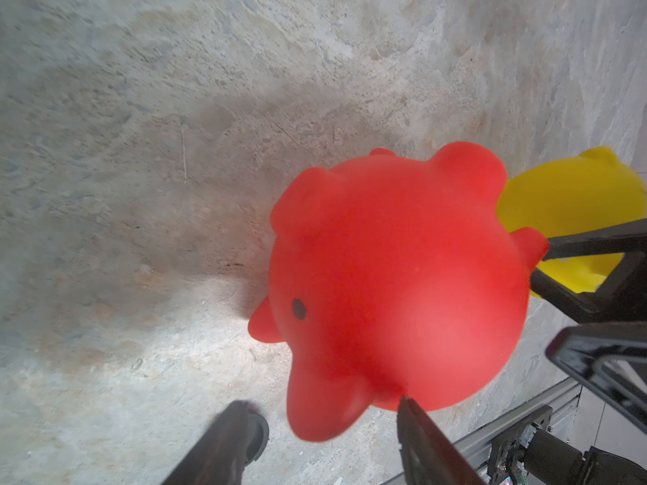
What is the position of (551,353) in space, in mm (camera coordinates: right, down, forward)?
(96, 44, 111)

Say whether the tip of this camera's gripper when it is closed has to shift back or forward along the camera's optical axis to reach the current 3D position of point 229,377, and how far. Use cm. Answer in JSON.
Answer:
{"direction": "forward", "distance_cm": 5.1}

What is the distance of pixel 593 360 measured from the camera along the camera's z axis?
106 mm

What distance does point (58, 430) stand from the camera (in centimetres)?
10.8

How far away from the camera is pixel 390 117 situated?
18.3 cm

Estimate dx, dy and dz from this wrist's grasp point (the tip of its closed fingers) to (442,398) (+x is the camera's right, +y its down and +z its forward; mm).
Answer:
(43, -1, 3)

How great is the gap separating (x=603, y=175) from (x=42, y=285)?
0.339m

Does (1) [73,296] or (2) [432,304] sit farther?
(1) [73,296]

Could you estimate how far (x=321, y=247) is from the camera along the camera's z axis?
0.087m

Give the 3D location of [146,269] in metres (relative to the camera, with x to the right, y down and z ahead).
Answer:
(-0.077, 0.011, 0.119)

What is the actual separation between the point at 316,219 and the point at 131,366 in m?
0.107

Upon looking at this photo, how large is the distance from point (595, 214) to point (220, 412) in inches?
11.17

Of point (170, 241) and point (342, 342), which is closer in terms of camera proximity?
point (342, 342)

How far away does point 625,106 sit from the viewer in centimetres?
45.4

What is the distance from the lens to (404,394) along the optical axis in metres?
0.091

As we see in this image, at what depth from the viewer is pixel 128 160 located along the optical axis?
0.111 metres

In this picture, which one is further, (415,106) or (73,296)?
(415,106)

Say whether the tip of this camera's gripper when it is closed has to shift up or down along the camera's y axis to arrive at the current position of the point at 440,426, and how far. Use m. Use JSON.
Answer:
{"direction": "down", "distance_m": 0.128}

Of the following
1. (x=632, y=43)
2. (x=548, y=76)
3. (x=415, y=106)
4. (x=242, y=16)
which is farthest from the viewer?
(x=632, y=43)

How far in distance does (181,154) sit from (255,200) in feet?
0.123

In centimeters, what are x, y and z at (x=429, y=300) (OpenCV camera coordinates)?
(3.4, 1.8, 8.6)

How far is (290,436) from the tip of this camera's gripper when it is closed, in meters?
0.102

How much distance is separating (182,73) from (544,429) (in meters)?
0.639

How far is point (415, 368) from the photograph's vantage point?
0.089 m

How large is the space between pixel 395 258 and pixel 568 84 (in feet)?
1.314

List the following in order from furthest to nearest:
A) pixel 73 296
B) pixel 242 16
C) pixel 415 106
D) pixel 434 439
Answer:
pixel 415 106 > pixel 242 16 > pixel 73 296 > pixel 434 439

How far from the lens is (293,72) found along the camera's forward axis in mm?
144
